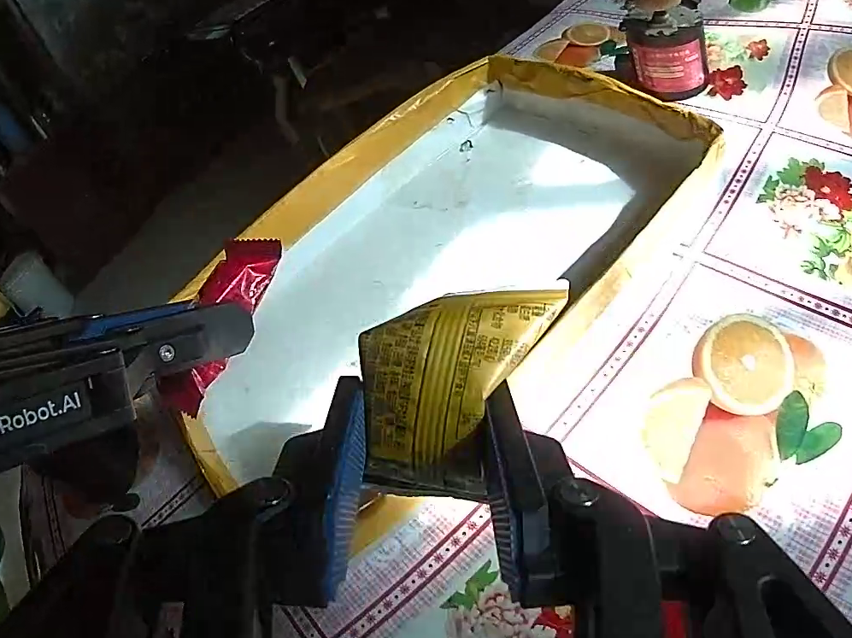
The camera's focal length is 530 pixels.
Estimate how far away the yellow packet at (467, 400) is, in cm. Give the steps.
Real span ≈ 4.8 cm
Edge pixels: (461, 293), (474, 495)
Apparent span = √((474 - 461)² + (495 - 293)²) = 202 px
Distance from the camera = focal length × real span / apparent span = 530 × 4.8 / 202 = 12.6 cm
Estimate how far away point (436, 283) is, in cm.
28.6
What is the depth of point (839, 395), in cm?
15.5
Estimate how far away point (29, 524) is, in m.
0.258
